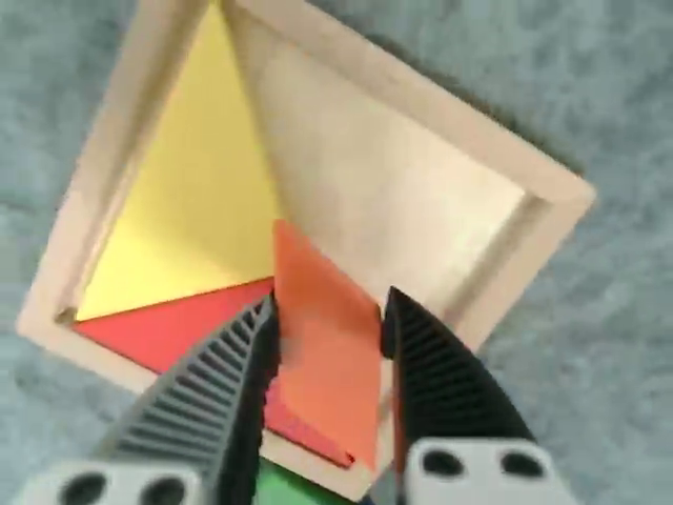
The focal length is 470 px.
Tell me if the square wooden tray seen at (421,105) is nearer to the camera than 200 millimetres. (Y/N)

Y.

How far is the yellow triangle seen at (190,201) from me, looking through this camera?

13.0 centimetres.

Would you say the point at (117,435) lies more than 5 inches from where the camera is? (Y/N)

N.

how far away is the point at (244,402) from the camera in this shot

9.0 centimetres.

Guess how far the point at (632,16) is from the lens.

11.7 centimetres.

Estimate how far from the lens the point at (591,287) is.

14.1 centimetres.

